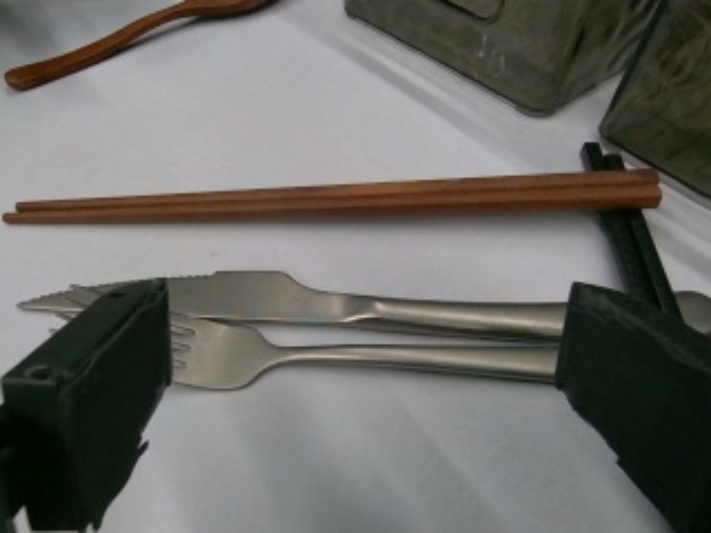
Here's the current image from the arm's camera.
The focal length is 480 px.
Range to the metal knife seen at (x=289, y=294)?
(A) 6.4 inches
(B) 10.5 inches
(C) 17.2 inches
A
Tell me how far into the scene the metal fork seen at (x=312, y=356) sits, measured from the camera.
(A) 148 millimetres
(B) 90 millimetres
A
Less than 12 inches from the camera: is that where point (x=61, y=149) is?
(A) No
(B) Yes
B
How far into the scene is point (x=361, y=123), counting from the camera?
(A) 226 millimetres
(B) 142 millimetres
A
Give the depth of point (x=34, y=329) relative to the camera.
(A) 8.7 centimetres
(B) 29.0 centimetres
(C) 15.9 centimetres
C
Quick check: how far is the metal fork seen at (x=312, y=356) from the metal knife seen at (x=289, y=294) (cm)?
2.6 centimetres
